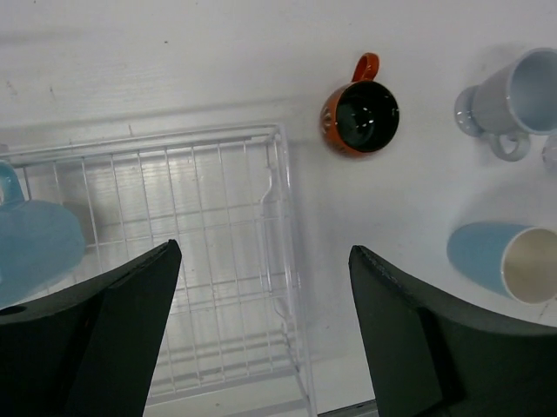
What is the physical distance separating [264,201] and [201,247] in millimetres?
89

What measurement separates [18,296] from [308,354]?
1.016 ft

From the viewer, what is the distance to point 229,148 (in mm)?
391

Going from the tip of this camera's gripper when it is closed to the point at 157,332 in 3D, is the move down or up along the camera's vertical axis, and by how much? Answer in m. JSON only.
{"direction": "down", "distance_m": 0.027}

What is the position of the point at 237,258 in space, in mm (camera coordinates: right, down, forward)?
(-47, 56, 401)

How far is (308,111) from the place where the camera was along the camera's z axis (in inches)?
15.78

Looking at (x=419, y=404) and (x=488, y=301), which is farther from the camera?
(x=488, y=301)

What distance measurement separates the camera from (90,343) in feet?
0.267

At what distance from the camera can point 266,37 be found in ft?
1.274

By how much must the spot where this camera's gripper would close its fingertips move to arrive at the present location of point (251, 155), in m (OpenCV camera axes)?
(-0.023, -0.081, 0.245)

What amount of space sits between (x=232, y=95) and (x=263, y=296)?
0.779 feet

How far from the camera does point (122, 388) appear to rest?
0.321ft

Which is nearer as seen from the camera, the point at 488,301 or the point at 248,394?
the point at 248,394

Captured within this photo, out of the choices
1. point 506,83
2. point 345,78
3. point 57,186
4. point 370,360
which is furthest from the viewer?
point 345,78

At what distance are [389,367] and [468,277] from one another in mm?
371

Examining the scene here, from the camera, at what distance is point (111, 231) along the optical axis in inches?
14.87

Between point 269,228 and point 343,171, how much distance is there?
113 mm

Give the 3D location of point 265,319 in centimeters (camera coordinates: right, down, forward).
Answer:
(-1.5, 13.1, 41.1)

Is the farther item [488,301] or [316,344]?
[488,301]

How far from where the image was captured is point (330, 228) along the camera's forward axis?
16.34 inches

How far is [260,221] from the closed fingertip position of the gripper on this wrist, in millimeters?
251

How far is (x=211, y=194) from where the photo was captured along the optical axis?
391mm

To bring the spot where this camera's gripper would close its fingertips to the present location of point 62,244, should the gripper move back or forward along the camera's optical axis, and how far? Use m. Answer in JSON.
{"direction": "forward", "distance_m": 0.151}

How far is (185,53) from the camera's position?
37.6 centimetres

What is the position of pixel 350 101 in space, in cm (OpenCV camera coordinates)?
(8.2, -12.3, 38.1)

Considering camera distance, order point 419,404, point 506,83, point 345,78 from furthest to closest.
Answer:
point 345,78 → point 506,83 → point 419,404

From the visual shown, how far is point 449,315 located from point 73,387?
0.278ft
